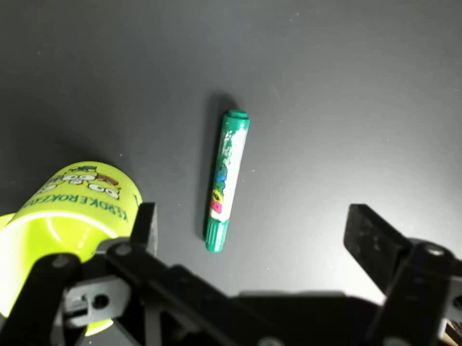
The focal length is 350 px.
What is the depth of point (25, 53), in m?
0.255
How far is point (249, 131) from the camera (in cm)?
27.9
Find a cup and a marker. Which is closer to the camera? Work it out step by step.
Cup: pixel (79, 212), depth ≈ 19.4 cm
Marker: pixel (235, 125), depth ≈ 25.7 cm
Compare the depths: 19.4 < 25.7
Answer: cup
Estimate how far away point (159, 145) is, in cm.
28.0
